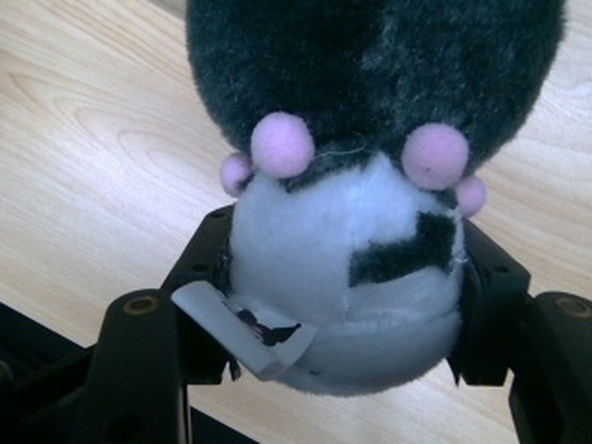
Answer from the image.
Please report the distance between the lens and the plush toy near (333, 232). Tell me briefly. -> It's 0.062m away.
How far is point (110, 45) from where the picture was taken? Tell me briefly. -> Roughly 0.240m from the viewpoint.
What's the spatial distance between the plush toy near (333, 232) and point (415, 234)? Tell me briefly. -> Somewhere around 0.013m.
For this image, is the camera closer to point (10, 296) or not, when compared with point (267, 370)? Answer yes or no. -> No.
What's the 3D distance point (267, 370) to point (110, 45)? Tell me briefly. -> About 0.243m apart.
